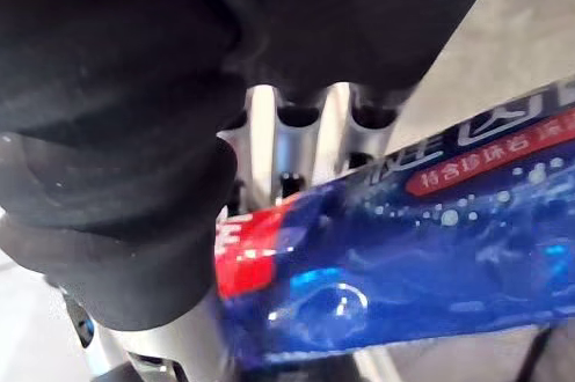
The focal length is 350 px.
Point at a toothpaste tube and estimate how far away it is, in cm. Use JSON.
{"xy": [499, 223], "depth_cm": 7.9}
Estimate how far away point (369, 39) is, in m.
0.073
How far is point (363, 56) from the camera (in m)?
0.077
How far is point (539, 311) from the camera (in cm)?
9.2
